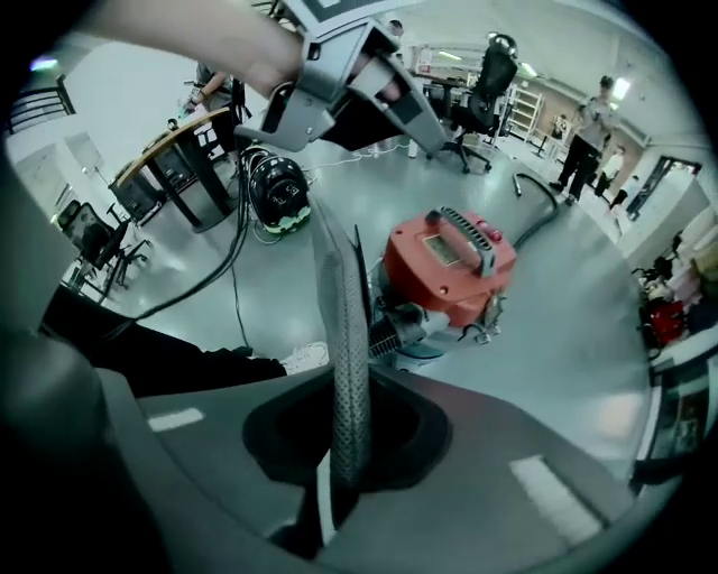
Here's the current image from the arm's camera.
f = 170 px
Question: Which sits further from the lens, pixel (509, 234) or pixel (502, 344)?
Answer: Pixel (509, 234).

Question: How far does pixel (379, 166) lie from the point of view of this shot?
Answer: Roughly 1249 millimeters.

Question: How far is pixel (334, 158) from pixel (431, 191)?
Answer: Roughly 980 millimeters.

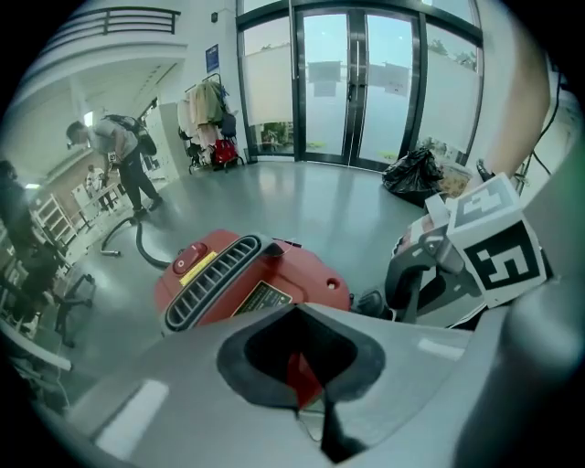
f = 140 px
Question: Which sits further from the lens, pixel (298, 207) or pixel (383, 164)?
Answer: Pixel (383, 164).

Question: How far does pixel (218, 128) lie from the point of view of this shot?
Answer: Roughly 1662 millimeters.

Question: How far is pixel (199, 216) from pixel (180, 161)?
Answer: Roughly 2365 millimeters.

